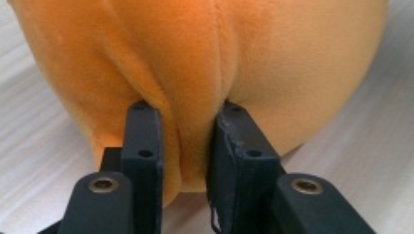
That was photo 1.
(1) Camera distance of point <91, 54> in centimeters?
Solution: roughly 9.7 centimetres
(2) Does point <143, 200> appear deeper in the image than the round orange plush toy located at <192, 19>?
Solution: no
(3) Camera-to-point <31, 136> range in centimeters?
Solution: roughly 15.9 centimetres
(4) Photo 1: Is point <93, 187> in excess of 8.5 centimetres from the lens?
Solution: no
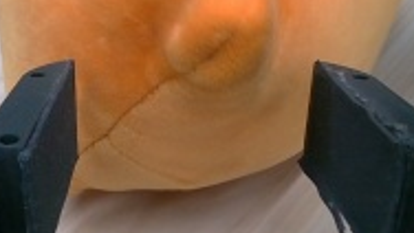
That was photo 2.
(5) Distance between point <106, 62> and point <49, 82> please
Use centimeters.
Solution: roughly 1.3 centimetres
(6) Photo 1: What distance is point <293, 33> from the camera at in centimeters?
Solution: roughly 11.3 centimetres
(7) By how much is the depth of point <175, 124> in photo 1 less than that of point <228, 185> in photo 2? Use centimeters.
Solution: 7.7 centimetres
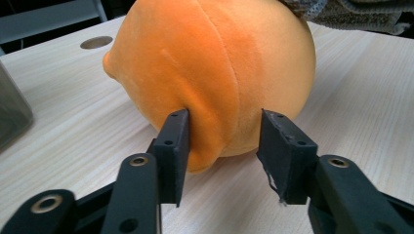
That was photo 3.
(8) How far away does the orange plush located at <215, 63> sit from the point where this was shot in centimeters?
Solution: roughly 8.6 centimetres
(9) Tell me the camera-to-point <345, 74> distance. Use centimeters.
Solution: roughly 22.5 centimetres
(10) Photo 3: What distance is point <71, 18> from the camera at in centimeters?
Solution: roughly 165.8 centimetres
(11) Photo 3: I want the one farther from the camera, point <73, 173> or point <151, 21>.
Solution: point <73, 173>
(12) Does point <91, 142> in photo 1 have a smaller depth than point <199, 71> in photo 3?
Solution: no
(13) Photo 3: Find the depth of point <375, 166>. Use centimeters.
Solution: roughly 14.1 centimetres
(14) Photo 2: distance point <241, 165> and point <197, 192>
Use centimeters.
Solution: roughly 3.6 centimetres
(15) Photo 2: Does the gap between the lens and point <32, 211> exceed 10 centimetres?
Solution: no
